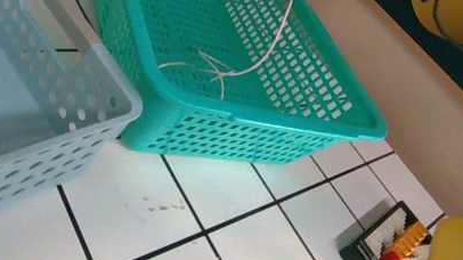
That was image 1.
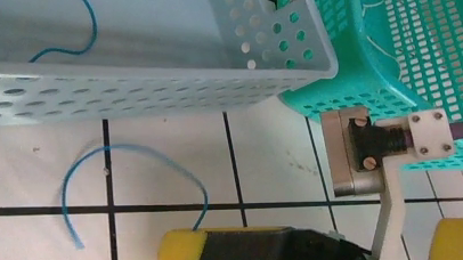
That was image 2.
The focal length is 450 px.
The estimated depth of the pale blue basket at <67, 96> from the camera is 8.0in.
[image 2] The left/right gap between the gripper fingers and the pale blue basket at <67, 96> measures 2.4in to the left.
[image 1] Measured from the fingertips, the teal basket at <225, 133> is 10.6in away.
